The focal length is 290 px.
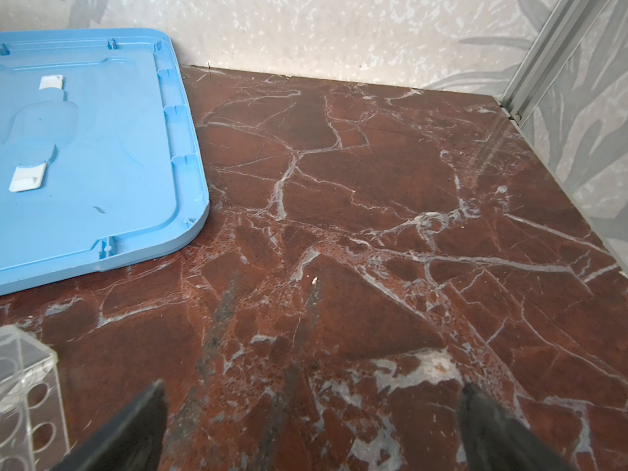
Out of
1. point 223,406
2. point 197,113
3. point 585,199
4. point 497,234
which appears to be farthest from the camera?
point 585,199

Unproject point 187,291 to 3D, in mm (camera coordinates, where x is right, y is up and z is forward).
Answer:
(-80, -33, 182)

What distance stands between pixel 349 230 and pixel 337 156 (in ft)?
0.285

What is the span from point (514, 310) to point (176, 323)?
0.721ft

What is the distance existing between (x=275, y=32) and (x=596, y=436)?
1.484 feet

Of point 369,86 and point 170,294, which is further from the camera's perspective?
point 369,86

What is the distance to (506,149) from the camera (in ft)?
1.044

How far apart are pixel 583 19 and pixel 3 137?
603mm

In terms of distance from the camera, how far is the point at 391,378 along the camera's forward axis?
16.7 centimetres

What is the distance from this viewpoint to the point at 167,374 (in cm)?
15.4

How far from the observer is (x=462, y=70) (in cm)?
41.0

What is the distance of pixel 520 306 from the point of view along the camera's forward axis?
204mm

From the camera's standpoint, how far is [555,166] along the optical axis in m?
0.384

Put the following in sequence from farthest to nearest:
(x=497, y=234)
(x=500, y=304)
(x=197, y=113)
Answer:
(x=197, y=113) → (x=497, y=234) → (x=500, y=304)

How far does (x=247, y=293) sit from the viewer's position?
18.6 centimetres

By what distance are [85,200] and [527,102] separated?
53.3cm

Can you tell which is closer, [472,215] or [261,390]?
[261,390]

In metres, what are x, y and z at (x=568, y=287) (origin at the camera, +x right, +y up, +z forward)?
(0.187, -0.036, 0.218)

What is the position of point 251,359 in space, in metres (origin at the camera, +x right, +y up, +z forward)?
(-0.036, -0.065, 0.163)

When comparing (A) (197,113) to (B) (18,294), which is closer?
(B) (18,294)

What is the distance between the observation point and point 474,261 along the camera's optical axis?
22.3 centimetres

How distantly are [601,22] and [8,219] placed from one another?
59.0 cm

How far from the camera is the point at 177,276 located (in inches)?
7.37
